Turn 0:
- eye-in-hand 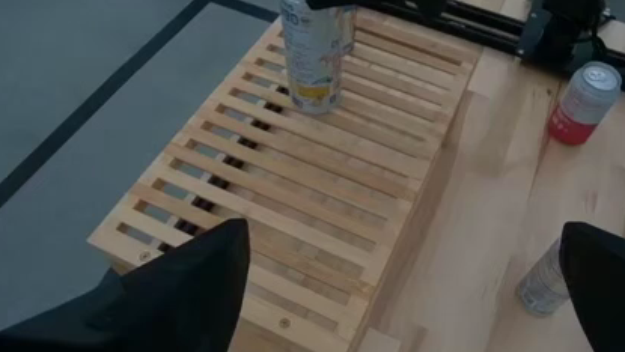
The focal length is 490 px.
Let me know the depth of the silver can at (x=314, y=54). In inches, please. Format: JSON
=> {"value_in": 18.3}
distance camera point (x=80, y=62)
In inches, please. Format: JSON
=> {"value_in": 77.9}
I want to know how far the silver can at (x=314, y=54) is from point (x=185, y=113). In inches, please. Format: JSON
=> {"value_in": 56.7}
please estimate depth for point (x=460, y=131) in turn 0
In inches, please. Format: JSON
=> {"value_in": 28.6}
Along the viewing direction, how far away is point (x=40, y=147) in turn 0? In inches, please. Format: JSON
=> {"value_in": 69.3}
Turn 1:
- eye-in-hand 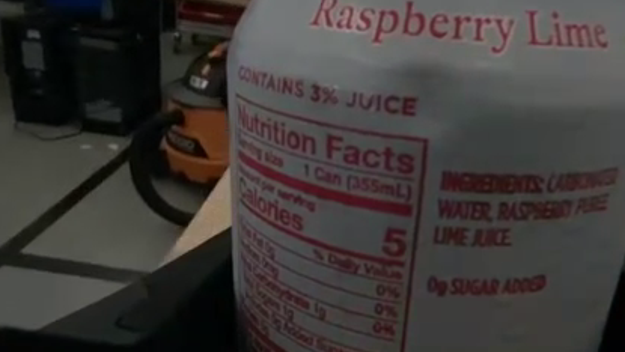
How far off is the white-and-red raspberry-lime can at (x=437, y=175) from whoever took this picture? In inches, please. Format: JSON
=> {"value_in": 2.0}
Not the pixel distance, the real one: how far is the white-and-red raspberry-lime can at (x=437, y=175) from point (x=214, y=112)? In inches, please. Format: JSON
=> {"value_in": 79.9}
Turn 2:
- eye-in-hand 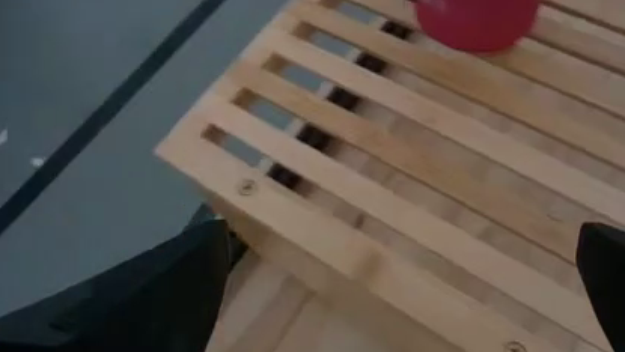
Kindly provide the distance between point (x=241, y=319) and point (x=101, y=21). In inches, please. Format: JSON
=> {"value_in": 66.8}
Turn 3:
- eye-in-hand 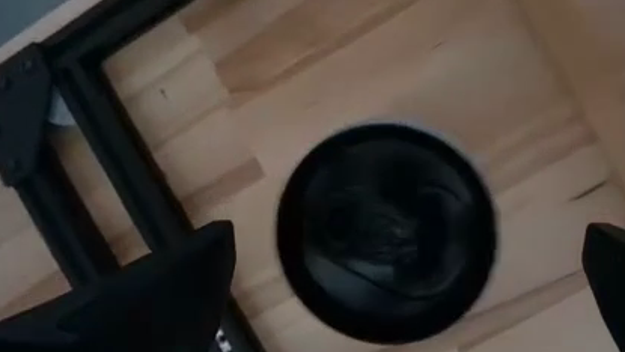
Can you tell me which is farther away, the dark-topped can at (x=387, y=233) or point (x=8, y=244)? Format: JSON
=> {"value": "point (x=8, y=244)"}
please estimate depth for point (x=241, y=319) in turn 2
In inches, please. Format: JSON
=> {"value_in": 15.1}
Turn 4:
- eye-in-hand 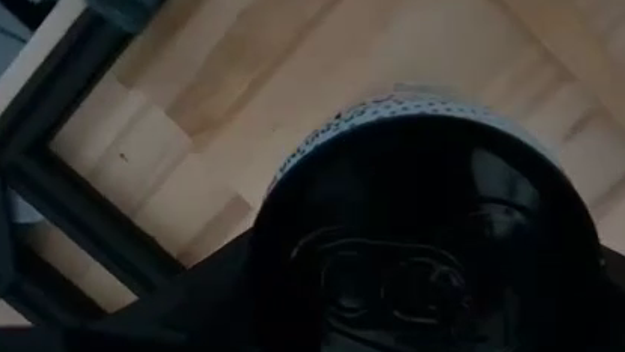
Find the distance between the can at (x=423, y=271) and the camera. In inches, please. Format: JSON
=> {"value_in": 3.2}
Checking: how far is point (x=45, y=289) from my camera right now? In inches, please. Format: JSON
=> {"value_in": 11.3}
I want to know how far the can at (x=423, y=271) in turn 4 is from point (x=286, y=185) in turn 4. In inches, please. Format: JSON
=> {"value_in": 1.1}
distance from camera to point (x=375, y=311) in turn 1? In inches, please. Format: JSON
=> {"value_in": 2.4}
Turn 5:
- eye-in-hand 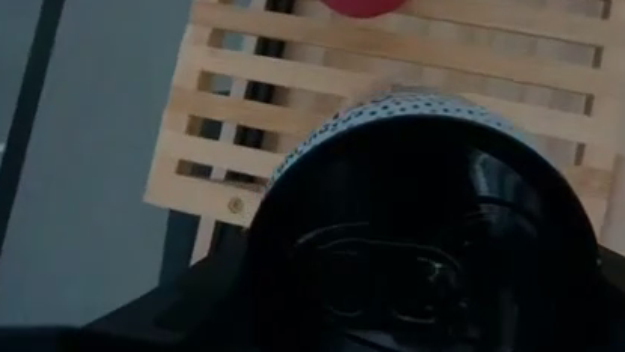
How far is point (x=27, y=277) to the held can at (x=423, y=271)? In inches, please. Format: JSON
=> {"value_in": 64.8}
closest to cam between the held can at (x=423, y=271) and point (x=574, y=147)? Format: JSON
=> {"value": "held can at (x=423, y=271)"}
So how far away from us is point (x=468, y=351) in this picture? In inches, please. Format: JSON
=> {"value_in": 3.2}
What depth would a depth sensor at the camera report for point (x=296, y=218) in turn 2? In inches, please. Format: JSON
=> {"value_in": 9.1}
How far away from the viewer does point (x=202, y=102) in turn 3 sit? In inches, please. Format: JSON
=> {"value_in": 11.4}
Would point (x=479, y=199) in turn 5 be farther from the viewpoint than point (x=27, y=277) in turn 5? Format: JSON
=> {"value": false}
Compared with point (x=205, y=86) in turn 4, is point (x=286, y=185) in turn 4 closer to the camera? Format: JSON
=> {"value": true}
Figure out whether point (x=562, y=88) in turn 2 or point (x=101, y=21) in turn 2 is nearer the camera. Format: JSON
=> {"value": "point (x=562, y=88) in turn 2"}
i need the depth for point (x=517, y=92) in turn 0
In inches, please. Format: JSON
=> {"value_in": 30.3}
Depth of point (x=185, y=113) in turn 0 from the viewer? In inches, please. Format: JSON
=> {"value_in": 71.9}
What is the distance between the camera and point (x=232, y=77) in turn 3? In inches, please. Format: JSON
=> {"value_in": 11.2}
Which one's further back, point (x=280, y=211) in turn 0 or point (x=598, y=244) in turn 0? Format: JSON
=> {"value": "point (x=280, y=211) in turn 0"}
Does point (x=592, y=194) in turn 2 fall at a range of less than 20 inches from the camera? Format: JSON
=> {"value": true}
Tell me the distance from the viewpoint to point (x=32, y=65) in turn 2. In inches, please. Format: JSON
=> {"value_in": 68.9}
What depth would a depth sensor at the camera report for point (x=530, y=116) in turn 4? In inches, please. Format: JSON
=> {"value_in": 9.6}
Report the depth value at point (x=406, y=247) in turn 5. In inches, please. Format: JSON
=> {"value_in": 3.2}
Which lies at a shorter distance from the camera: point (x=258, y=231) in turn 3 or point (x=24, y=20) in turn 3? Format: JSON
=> {"value": "point (x=258, y=231) in turn 3"}
